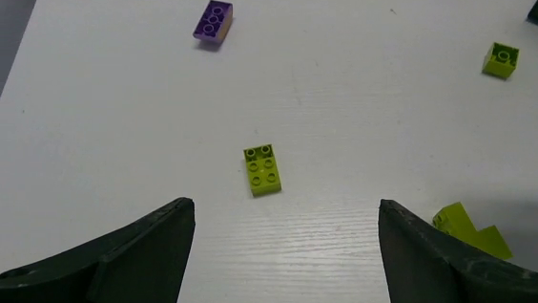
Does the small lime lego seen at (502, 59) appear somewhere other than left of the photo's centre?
yes
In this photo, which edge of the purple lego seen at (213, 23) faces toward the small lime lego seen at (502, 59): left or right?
right
